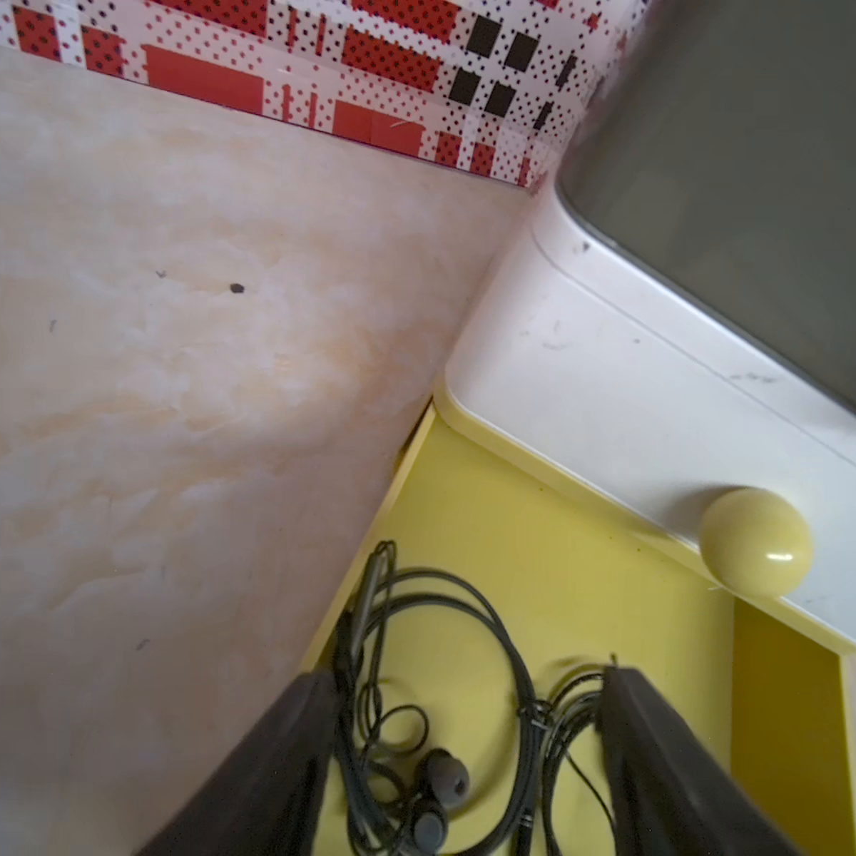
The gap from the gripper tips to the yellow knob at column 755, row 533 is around 9 centimeters.
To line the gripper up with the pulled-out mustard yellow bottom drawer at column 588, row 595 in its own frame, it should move 6 centimeters right and 8 centimeters down.
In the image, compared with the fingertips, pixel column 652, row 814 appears lower.
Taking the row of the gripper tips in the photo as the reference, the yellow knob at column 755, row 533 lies above it.
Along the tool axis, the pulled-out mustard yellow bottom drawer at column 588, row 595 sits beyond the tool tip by 10 centimeters.
